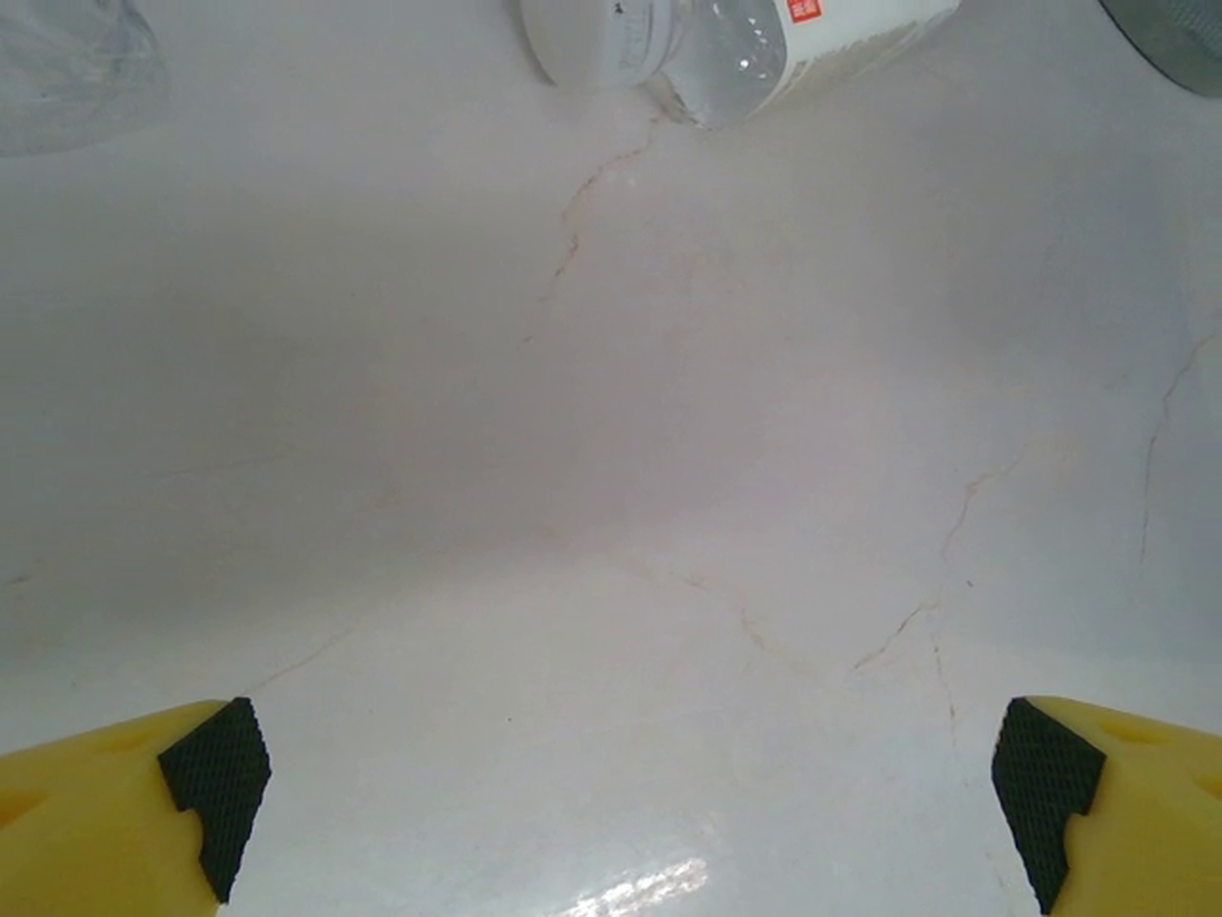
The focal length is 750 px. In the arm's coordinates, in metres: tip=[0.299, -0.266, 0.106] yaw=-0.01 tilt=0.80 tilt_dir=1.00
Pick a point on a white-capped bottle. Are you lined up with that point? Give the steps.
White-capped bottle: pixel (718, 58)
Going straight down, the gripper lands at: (436, 681)
Gap right in the image ≈ 0.056 m
Gap up in the image ≈ 0.155 m
Image right, in the arm's axes = (cos(yaw), sin(yaw)) = (cos(-0.01), sin(-0.01)) = (1.000, -0.010)
Image up, in the arm's axes = (-sin(yaw), cos(yaw)) = (0.010, 1.000)
Move = gap right × image right + gap up × image up = 0.056 × (1.000, -0.010) + 0.155 × (0.010, 1.000) = (0.058, 0.154) m
Goal = tip + move = (0.299, -0.266) + (0.058, 0.154) = (0.357, -0.112) m
Length of the move = √(0.058² + 0.154²) = 0.165 m
Lined up (within 0.02 m)? 0.165 ≥ 0.02, so no
